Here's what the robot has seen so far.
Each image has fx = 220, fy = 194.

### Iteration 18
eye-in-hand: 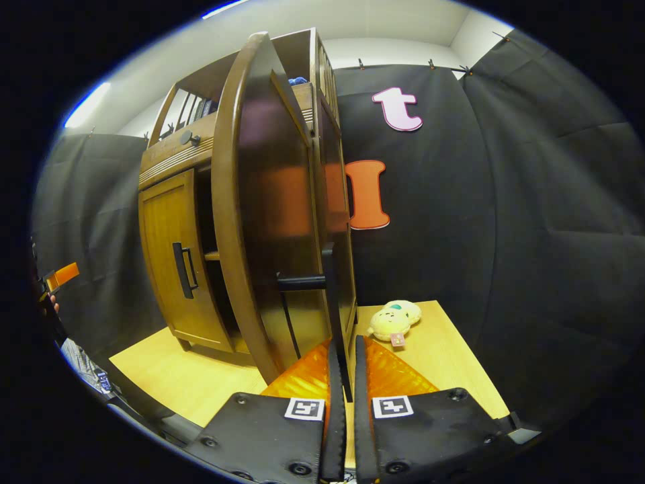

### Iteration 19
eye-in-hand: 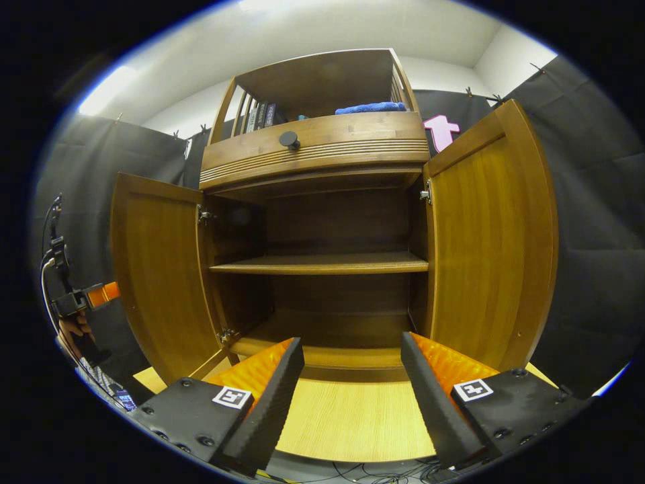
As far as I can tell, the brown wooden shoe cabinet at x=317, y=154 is 42 cm from the camera.
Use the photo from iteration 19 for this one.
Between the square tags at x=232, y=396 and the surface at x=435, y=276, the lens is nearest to the square tags at x=232, y=396.
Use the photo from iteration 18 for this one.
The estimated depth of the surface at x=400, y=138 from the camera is 76 cm.
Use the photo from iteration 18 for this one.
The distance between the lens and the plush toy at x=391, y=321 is 59 cm.
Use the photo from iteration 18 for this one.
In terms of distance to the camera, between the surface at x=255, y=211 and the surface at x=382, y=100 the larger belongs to the surface at x=382, y=100.
